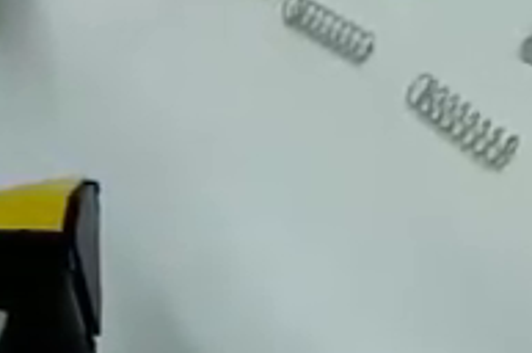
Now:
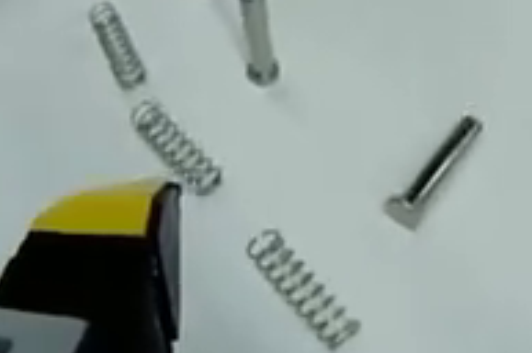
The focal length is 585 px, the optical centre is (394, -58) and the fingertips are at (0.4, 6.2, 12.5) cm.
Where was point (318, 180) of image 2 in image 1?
[459, 38]
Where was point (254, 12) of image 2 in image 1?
out of view
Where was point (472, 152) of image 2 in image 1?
out of view
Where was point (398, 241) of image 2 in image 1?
out of view
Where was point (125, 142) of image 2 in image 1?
[274, 34]
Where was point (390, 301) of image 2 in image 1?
out of view
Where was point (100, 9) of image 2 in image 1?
out of view
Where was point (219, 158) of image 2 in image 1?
[367, 33]
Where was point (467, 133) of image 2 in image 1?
out of view
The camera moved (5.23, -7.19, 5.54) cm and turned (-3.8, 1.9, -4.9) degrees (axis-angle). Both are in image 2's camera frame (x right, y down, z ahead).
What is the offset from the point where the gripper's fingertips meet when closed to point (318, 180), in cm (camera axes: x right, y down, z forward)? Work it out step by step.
Same point in image 1: (459, 38)
Lens distortion: too large to triangulate
Estimated depth ≈ 23.7 cm
Right of the camera ≈ -3.3 cm
Down from the camera ≈ 10.3 cm
From the fingertips = (right, down, depth) − fingertips = (-3.3, 10.3, 23.7) − (0.4, 6.2, 12.5) = (-3.7, 4.1, 11.2) cm
Would closing now pinch that exact spot? no
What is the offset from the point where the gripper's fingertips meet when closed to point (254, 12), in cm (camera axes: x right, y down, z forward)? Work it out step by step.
Same point in image 1: out of view, so can't triangulate
Estimated depth ≈ 24.7 cm
Right of the camera = (x − centre x) × depth / focal length = (254 − 394) × 24.7 / 585 = -5.9 cm
Down from the camera = (y − centre y) × depth / focal length = (12 − (-58)) × 24.7 / 585 = 3.0 cm
From the fingertips = (right, down, depth) − fingertips = (-5.9, 3.0, 24.7) − (0.4, 6.2, 12.5) = (-6.3, -3.2, 12.2) cm
Would closing now pinch that exact spot? no
